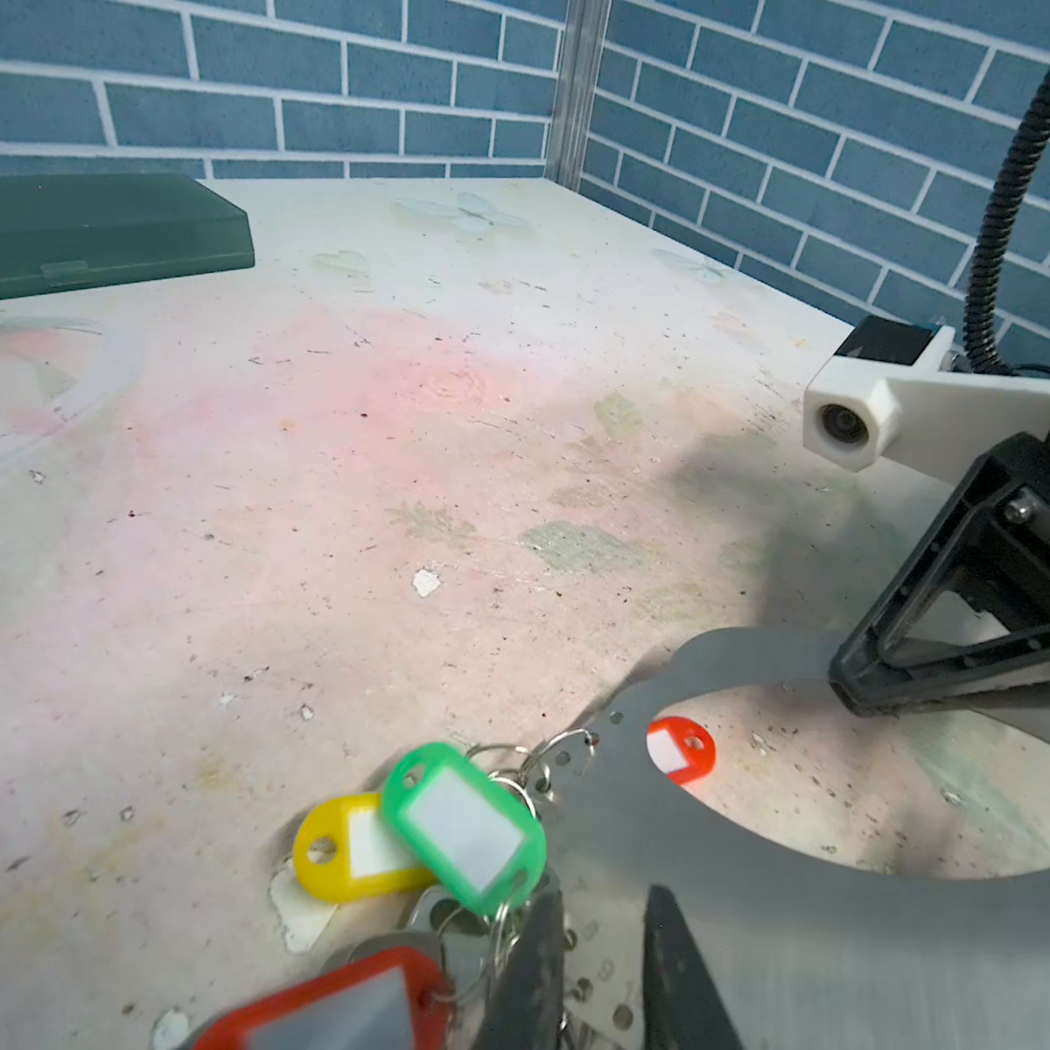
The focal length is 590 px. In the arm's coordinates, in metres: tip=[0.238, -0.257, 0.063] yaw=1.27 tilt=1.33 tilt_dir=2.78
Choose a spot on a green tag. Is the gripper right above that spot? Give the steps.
Green tag: pixel (465, 825)
Where the gripper would land: (529, 1024)
Error right in the picture ≈ -0.021 m
Error up in the picture ≈ 0.031 m
Picture right, in the arm's axes = (cos(yaw), sin(yaw)) = (cos(1.27), sin(1.27)) = (0.296, 0.955)
Picture up, in the arm's axes = (-sin(yaw), cos(yaw)) = (-0.955, 0.296)
Move = error right · picture right + error up · picture up = -0.021 · (0.296, 0.955) + 0.031 · (-0.955, 0.296) = (-0.036, -0.011) m
Goal = tip + move = (0.238, -0.257) + (-0.036, -0.011) = (0.202, -0.268) m
Distance to move = √((-0.036)² + (-0.011)²) = 0.038 m
Lined up (within 0.02 m)? 0.038 ≥ 0.02, so no
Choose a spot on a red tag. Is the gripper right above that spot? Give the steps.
Red tag: pixel (682, 745)
Where the gripper would land: (529, 1024)
Error right in the picture ≈ 0.042 m
Error up in the picture ≈ 0.070 m
Picture right, in the arm's axes = (cos(yaw), sin(yaw)) = (cos(1.27), sin(1.27)) = (0.296, 0.955)
Picture up, in the arm's axes = (-sin(yaw), cos(yaw)) = (-0.955, 0.296)
Move = error right · picture right + error up · picture up = 0.042 · (0.296, 0.955) + 0.070 · (-0.955, 0.296) = (-0.054, 0.061) m
Goal = tip + move = (0.238, -0.257) + (-0.054, 0.061) = (0.184, -0.196) m
Distance to move = √((-0.054)² + 0.061²) = 0.081 m
Lined up (within 0.02 m)? 0.081 ≥ 0.02, so no
